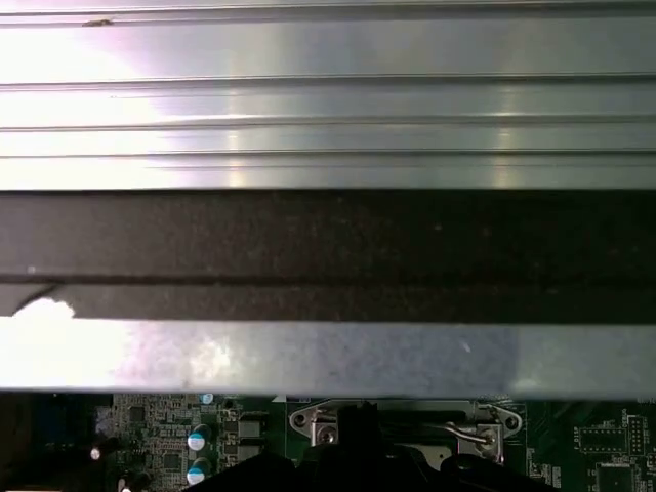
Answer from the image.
In this image, the spot at [573, 19] is behind the case wall seen at [328, 247] by roughly 17.2cm.
In this image, the spot at [566, 163] is behind the spot at [250, 451] by roughly 3.2cm.
Relative to the camera, the spot at [28, 33] sits at a depth of 22.4cm.
The camera sees the spot at [167, 57] at a depth of 22.0cm.
In camera coordinates, the spot at [21, 366] has a depth of 3.8cm.
Measured from the camera, the spot at [465, 43] is 21.1cm away.
distance from the case wall seen at [328, 247] to the spot at [21, 366] is roughly 3.1cm
